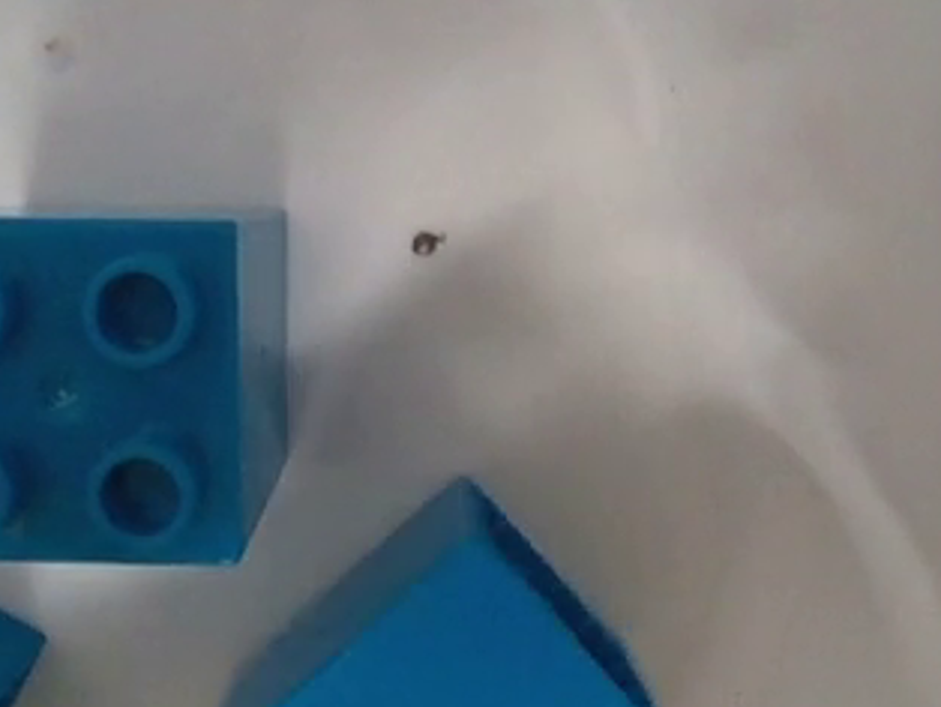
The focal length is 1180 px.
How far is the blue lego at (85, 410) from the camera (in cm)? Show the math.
True span ~ 3.1 cm
Edge pixels: (84, 221), (87, 563)
Span in pixels = sqrt((87 - 84)**2 + (563 - 221)**2) = 342 px
Depth = focal length * true span / span in pixels = 1180 * 3.1 / 342 = 10.7 cm
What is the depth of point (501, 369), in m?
0.14
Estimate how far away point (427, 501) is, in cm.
14.6
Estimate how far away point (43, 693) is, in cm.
15.1
